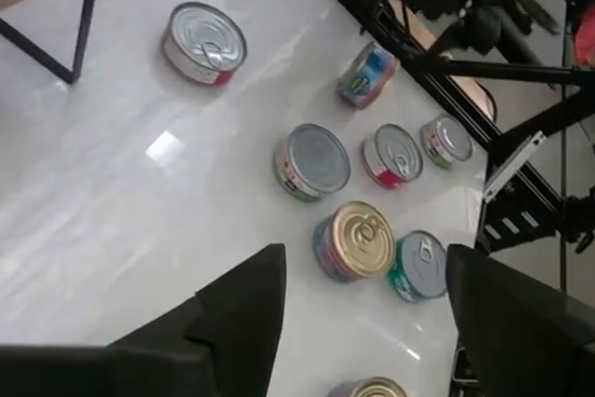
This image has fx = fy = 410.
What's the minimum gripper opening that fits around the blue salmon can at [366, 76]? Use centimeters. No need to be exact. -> 5
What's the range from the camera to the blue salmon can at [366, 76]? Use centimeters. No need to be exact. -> 54
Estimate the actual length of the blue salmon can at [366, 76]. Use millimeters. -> 84
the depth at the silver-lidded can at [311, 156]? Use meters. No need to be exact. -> 0.45
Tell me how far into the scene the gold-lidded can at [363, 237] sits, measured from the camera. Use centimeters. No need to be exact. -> 44
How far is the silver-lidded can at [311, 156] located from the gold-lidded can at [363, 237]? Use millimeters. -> 107
